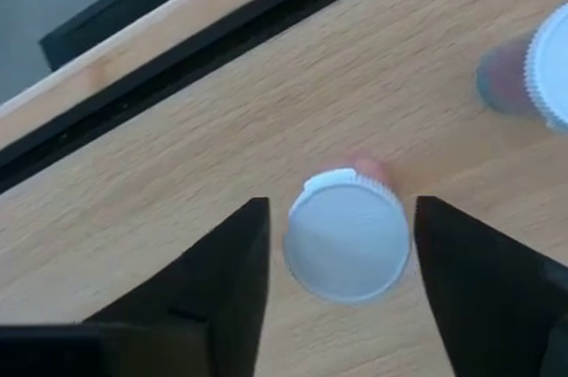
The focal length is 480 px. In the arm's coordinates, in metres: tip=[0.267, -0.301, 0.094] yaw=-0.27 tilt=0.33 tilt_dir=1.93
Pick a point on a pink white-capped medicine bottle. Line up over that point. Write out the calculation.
Pink white-capped medicine bottle: pixel (345, 237)
Going straight down, the gripper lands at: (355, 222)
Error right in the picture: about -0.001 m
Error up in the picture: about 0.000 m
Picture right, in the arm's axes = (cos(yaw), sin(yaw)) = (cos(-0.27), sin(-0.27)) = (0.964, -0.267)
Picture up, in the arm's axes = (-sin(yaw), cos(yaw)) = (0.267, 0.964)
Move = error right * picture right + error up * picture up = -0.001 * (0.964, -0.267) + 0.000 * (0.267, 0.964) = (-0.001, 0.000) m
Goal = tip + move = (0.267, -0.301) + (-0.001, 0.000) = (0.266, -0.301) m
Distance to move = sqrt((-0.001)^2 + 0.000^2) = 0.001 m
Lined up before the move (within 0.02 m)? 0.001 < 0.02, so yes
